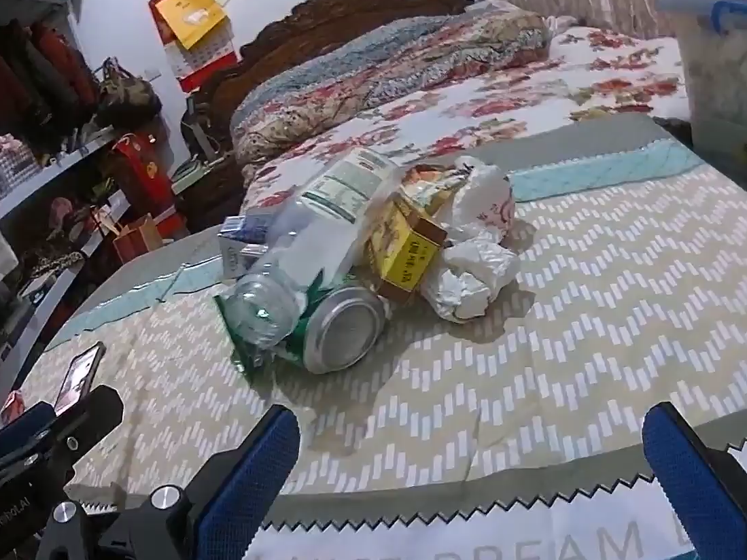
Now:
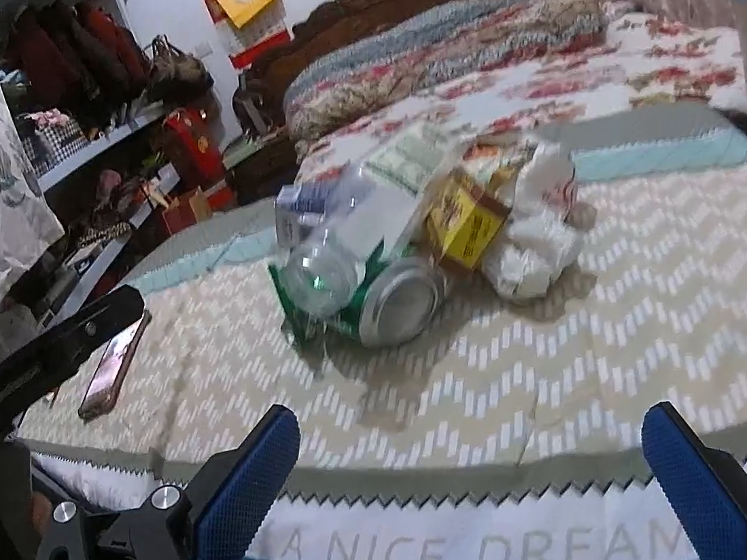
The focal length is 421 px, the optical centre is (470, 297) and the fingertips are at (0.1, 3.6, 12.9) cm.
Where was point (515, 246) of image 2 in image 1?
[452, 269]
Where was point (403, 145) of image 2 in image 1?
[340, 173]
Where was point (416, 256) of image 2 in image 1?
[357, 282]
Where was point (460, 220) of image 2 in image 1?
[397, 246]
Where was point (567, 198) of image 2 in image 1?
[504, 218]
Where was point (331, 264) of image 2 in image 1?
[273, 294]
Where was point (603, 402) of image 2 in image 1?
[544, 418]
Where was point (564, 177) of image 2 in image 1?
[500, 198]
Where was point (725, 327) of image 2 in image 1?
[664, 337]
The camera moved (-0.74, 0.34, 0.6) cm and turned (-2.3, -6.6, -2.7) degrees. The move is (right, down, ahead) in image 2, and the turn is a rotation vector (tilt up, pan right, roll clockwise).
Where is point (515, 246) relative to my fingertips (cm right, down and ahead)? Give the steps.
Same point in image 1: (452, 269)
Lens distortion: small
With the camera's turn undone = (452, 269) rotated by (2.3, 6.6, 2.7) degrees = (502, 252)
Parallax in x = 502 - 515 = -13 px
Pixels from centre = 502 - 470 = 32 px
Depth = (focal length × move right - pixels from centre × move ahead) / parallax = (421 × (-0.74) - 32 × 0.6) / (-13) = (-311.54 - 19.2) / (-13) = -330.74 / (-13) = 25.4 cm
Right of the camera = (x - centre x) × depth / focal length = (515 - 470) × 25.4 / 421 = 2.7 cm
Down from the camera = (y - centre y) × depth / focal length = (246 - 297) × 25.4 / 421 = -3.1 cm
From the fingertips = (right, down, depth) - fingertips = (2.7, -3.1, 25.4) - (0.1, 3.6, 12.9) = (2.6, -6.7, 12.5) cm
Would closing now pinch that exact spot? no
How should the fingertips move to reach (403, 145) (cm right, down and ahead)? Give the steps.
Same point in image 1: (340, 173)
Lens distortion: small
With the camera's turn undone = (340, 173) rotated by (2.3, 6.6, 2.7) degrees = (396, 153)
Parallax in y = 153 - 145 = 8 px, too small to triangulate
Depth by eye ≈ 28.6 cm
Right of the camera ≈ -4.8 cm
Down from the camera ≈ -11.0 cm
From the fingertips = (right, down, depth) - fingertips = (-4.8, -11.0, 28.6) - (0.1, 3.6, 12.9) = (-4.9, -14.6, 15.7) cm
Would closing now pinch that exact spot? no
